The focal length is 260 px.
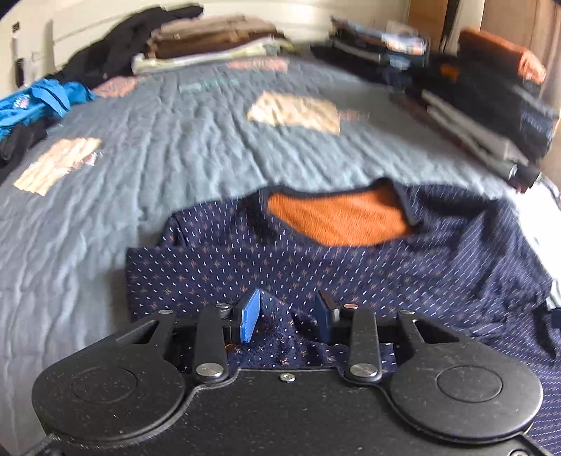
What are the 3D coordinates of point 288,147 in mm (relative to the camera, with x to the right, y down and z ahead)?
(2, -129, 391)

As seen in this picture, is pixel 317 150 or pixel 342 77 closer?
pixel 317 150

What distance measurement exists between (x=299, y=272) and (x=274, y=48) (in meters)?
1.08

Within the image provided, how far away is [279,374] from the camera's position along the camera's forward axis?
2.41 inches

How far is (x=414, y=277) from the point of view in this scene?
0.21 meters

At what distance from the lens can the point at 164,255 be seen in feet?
0.65

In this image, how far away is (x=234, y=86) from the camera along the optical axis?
0.61 metres

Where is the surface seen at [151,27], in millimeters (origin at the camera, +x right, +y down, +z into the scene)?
(-504, -760, 653)

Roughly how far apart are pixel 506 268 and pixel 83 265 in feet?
1.53

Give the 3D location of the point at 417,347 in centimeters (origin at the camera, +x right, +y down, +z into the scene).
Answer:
(3.8, 3.4, 6.4)

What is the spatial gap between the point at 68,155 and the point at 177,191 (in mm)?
317

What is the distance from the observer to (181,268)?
0.644ft

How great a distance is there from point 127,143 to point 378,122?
0.50m

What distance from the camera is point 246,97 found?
0.55 metres

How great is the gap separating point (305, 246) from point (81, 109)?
80.4cm

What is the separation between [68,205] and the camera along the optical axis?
27.0cm

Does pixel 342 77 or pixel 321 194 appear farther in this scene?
pixel 342 77

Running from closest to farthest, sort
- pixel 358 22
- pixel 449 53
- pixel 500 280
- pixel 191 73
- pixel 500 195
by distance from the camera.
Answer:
pixel 500 280 → pixel 500 195 → pixel 449 53 → pixel 191 73 → pixel 358 22

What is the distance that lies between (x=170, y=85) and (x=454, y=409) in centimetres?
84.7

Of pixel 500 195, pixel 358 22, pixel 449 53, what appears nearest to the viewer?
pixel 500 195

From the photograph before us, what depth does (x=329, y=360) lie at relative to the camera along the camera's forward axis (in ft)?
0.54

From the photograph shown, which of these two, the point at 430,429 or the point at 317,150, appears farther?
the point at 317,150

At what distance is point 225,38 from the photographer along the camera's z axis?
2.626ft
